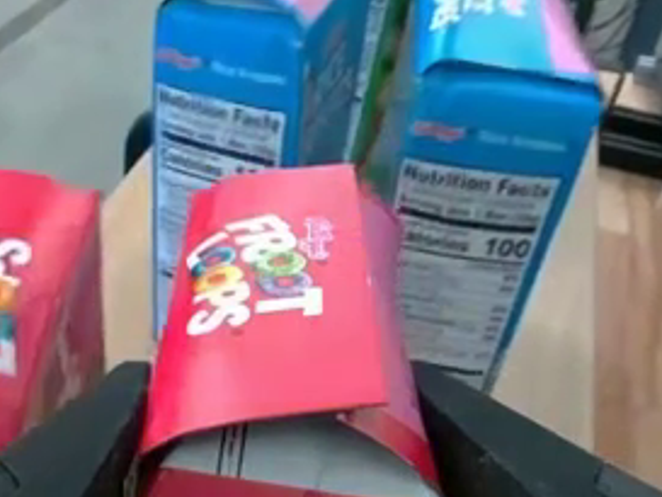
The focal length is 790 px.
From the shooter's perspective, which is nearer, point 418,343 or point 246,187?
point 246,187

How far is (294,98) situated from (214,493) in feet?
0.43

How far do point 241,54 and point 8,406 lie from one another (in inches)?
4.64

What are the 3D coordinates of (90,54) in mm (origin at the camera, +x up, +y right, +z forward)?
(633, -785, 2486)

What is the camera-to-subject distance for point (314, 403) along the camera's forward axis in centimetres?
8.3

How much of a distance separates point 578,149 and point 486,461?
4.74 inches

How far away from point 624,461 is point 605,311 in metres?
0.12

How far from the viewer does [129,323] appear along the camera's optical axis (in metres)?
0.27

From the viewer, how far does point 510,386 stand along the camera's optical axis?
276 mm

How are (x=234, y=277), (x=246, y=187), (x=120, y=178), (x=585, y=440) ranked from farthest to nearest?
(x=120, y=178) > (x=585, y=440) > (x=246, y=187) > (x=234, y=277)

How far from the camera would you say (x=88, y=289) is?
13.0 centimetres

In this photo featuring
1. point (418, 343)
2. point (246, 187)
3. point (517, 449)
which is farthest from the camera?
point (418, 343)

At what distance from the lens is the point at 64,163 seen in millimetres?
2000

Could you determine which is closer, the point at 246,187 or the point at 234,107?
the point at 246,187

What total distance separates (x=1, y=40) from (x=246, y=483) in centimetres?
272.8

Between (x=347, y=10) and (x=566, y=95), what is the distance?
2.74 inches

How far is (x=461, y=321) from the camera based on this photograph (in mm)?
218

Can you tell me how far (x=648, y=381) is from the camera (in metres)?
0.50

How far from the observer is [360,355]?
0.09 m

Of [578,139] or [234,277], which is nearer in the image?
[234,277]

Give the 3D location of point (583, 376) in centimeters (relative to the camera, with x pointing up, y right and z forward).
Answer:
(-4.5, 8.5, 28.5)

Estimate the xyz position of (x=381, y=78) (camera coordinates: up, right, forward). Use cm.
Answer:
(6.8, 1.9, 32.5)

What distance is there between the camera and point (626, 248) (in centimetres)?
60.3
